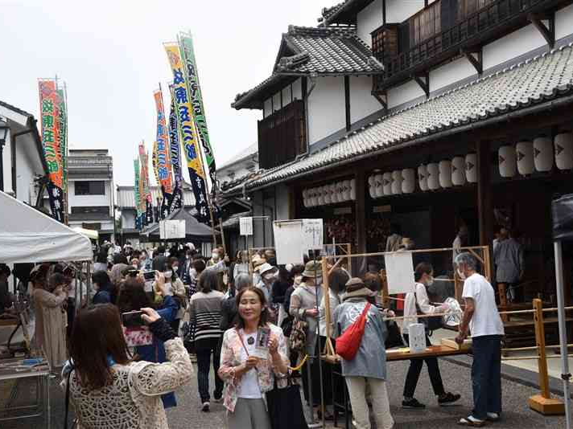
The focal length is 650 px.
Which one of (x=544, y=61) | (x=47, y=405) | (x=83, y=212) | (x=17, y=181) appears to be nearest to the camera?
(x=47, y=405)

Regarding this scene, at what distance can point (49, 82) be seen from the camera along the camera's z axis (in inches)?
960

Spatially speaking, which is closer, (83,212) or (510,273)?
(510,273)

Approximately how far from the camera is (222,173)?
49.4 metres

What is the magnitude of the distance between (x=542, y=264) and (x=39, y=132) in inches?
709

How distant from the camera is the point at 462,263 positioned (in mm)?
7591

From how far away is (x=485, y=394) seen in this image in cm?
745

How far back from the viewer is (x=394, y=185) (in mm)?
15544

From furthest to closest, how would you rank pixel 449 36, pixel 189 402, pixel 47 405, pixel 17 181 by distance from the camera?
pixel 17 181, pixel 449 36, pixel 189 402, pixel 47 405

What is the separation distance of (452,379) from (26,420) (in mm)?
6142

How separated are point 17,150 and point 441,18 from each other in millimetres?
17664

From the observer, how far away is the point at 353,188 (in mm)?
17576

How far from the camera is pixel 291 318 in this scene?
29.9 feet

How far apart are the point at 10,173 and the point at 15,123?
9.01 feet

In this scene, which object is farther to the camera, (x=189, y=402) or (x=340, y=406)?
(x=189, y=402)

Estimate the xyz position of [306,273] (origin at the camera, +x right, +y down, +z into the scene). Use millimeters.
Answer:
(257, 772, 8547)

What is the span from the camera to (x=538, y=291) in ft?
46.4

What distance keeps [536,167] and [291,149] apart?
1299 centimetres

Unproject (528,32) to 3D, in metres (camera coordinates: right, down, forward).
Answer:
(4.84, -3.65, 13.10)

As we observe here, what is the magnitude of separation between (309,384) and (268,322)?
121 inches

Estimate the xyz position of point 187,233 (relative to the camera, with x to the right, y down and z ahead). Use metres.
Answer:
(-3.81, 0.73, 25.30)

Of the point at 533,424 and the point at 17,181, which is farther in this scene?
the point at 17,181

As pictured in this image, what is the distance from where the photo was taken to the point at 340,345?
262 inches
